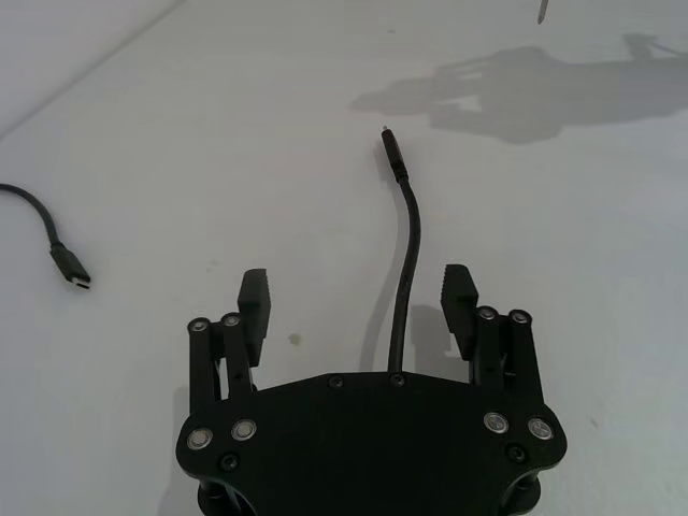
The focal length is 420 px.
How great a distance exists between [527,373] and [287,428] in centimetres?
7.5

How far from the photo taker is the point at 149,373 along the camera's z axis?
0.650ft

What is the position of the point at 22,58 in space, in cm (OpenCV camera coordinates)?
(-28.5, -17.8, 37.2)

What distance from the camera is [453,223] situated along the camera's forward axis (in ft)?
0.761

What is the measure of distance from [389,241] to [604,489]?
0.139 meters

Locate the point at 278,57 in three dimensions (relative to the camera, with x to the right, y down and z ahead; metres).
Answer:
(-0.059, -0.187, 0.388)

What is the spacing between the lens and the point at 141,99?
0.364 metres

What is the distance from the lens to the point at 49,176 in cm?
30.8

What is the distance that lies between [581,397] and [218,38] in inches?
17.74

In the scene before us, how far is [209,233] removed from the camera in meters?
0.248

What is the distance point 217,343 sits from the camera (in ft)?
0.484

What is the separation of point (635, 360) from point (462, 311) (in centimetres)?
8.3

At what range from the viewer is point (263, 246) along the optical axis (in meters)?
0.236

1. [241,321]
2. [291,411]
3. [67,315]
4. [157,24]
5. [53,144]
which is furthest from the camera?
[157,24]

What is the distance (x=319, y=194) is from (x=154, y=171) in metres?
0.125

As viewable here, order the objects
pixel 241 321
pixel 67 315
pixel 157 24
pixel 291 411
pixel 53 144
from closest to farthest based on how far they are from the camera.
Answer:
pixel 291 411, pixel 241 321, pixel 67 315, pixel 53 144, pixel 157 24

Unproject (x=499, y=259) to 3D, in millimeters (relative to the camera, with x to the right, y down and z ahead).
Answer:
(79, 0, 215)

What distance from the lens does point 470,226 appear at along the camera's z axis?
0.229 m

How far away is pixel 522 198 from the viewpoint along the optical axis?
0.238 meters

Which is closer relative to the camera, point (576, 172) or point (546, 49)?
point (576, 172)

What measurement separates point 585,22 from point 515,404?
397mm

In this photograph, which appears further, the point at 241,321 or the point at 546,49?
the point at 546,49

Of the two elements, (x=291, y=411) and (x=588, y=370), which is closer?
(x=291, y=411)
